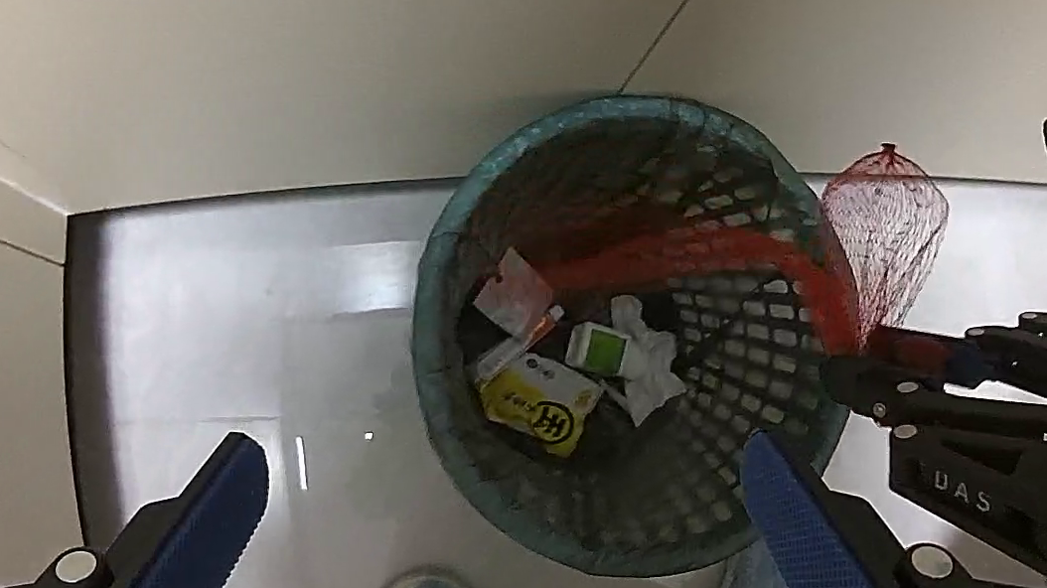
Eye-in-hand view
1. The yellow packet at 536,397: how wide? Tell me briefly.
Around 8.7 centimetres across.
